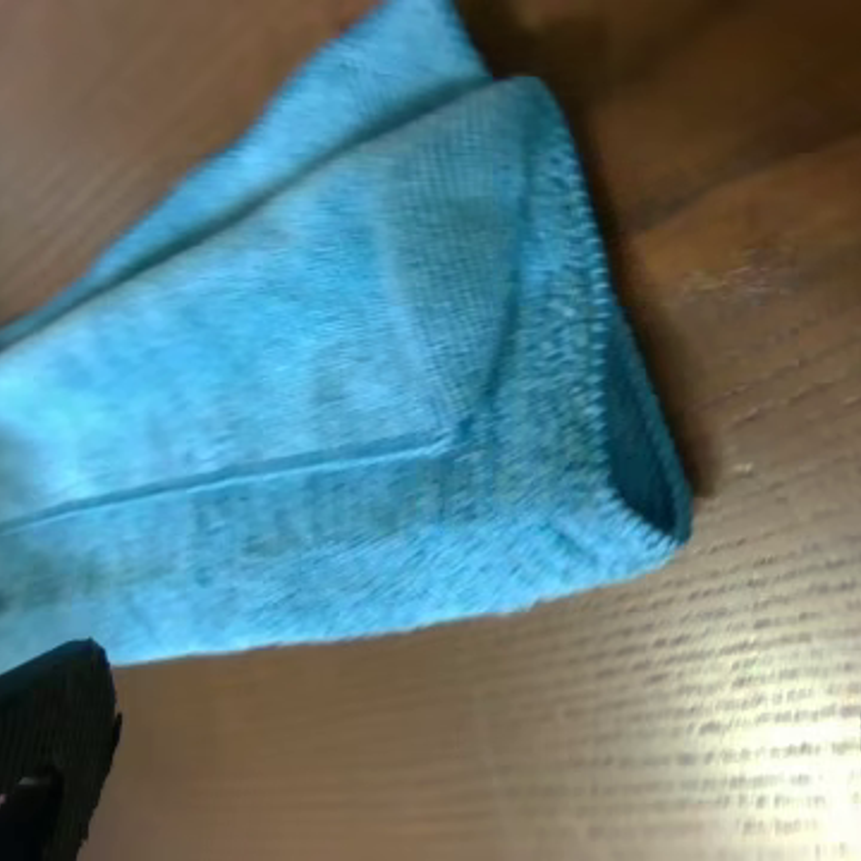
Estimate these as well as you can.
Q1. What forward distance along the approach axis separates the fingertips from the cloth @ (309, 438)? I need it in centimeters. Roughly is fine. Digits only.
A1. 9

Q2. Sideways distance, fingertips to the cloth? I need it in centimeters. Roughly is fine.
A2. left 4

